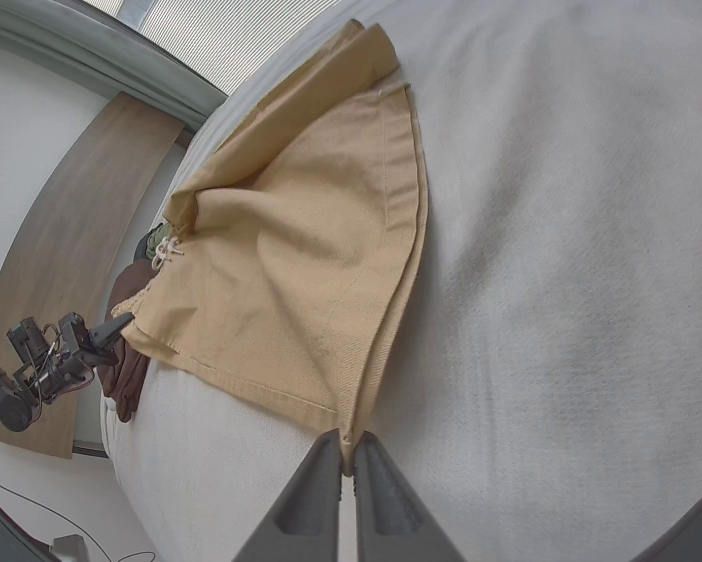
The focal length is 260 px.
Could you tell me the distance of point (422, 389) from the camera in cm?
10.0

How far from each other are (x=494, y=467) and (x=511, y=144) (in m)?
0.14

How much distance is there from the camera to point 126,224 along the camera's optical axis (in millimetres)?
818

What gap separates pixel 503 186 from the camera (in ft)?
0.35

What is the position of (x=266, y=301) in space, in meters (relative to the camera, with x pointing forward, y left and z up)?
(0.175, 0.058, -0.014)

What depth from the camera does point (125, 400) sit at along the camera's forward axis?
0.33 m

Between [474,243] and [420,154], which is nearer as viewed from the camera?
[474,243]

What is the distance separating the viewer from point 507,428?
7.5 cm

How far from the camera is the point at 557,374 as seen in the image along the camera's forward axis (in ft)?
0.23

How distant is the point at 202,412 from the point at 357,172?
0.776 feet

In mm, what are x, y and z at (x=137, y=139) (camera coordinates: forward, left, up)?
(895, 954, 649)

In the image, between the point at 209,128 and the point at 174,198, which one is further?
the point at 209,128

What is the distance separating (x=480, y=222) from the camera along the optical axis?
10.8 cm

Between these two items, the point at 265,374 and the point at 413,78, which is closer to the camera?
the point at 265,374

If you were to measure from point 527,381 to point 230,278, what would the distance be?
220 mm

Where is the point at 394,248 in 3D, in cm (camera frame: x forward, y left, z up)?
(12.3, -2.1, 1.6)

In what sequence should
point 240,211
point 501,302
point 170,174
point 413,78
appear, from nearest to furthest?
point 501,302, point 413,78, point 240,211, point 170,174

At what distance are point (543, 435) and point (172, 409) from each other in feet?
1.13

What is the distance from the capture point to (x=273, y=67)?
0.61 metres

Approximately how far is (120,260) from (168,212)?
0.79m

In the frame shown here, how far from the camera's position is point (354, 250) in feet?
0.45

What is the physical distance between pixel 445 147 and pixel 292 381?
0.15 m

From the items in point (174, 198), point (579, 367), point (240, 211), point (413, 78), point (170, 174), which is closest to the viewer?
point (579, 367)
